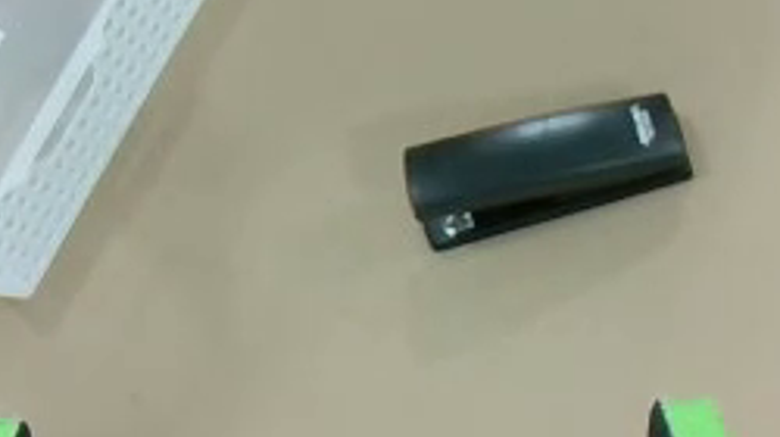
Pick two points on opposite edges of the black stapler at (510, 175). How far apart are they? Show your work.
Actual size ≈ 11.2 cm
Endpoints: (413, 202), (678, 129)
Size in the image = √((678 - 413)² + (202 - 129)²) = 275 px
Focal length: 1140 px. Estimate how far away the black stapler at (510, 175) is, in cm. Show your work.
Depth = focal length × actual size / size in the image = 1140 × 11.2 / 275 = 46.4 cm
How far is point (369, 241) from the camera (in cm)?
51.4
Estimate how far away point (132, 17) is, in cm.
54.3
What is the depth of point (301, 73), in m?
0.56
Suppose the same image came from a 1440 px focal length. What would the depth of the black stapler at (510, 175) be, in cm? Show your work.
Depth = focal length × actual size / size in the image = 1440 × 11.2 / 275 = 58.6 cm
